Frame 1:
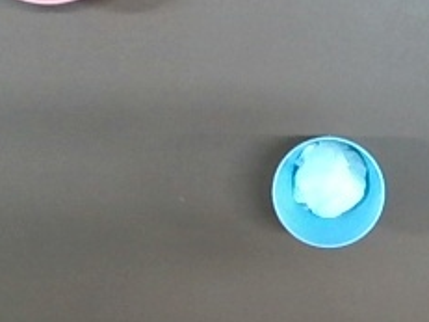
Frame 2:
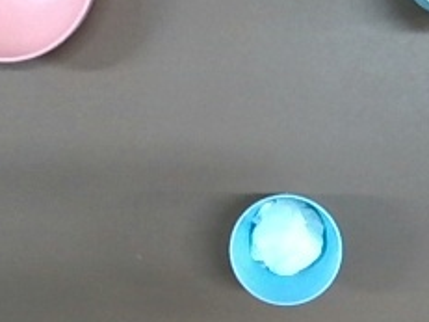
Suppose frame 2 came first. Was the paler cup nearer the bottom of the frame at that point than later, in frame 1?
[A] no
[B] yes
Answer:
[B]
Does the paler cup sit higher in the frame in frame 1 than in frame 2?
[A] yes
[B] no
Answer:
[A]
